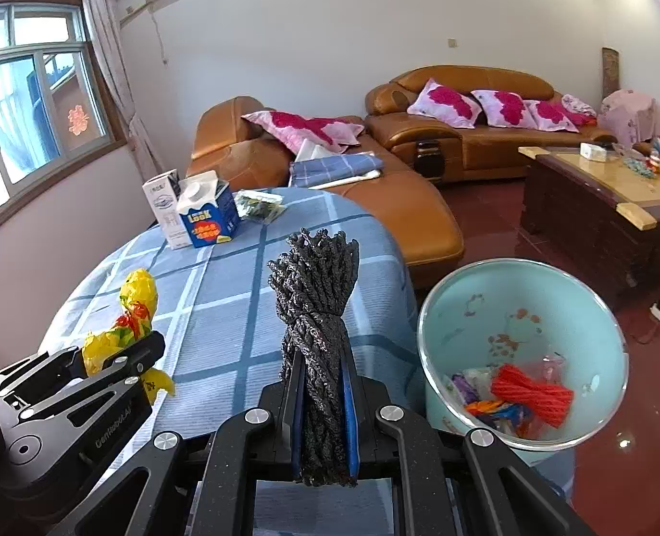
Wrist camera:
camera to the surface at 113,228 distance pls 173.2 centimeters.
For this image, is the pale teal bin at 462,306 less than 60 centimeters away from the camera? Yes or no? Yes.
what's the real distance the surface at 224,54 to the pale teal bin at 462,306 272.0 centimeters.
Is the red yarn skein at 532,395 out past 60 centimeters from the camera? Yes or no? No.
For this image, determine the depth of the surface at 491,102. 182.9 centimeters.
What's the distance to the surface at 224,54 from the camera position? 195.7 centimeters.
